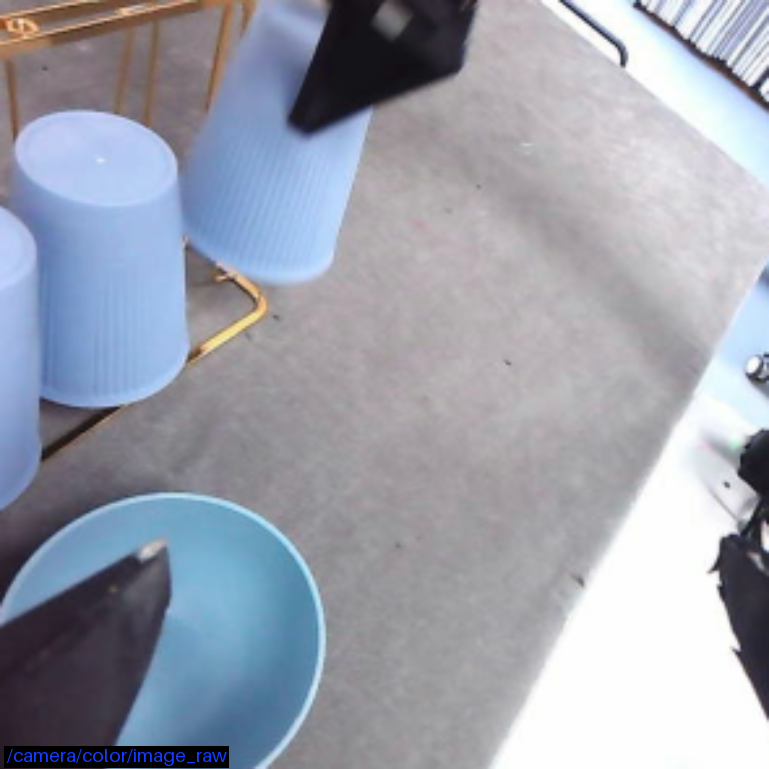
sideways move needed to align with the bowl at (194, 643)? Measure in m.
0.112 m to the left
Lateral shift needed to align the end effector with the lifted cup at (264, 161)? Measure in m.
0.082 m to the left
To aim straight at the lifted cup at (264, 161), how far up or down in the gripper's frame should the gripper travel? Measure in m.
0.051 m up
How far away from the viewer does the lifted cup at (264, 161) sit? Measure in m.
approximately 0.329 m
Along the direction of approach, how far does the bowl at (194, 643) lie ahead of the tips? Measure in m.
approximately 0.159 m
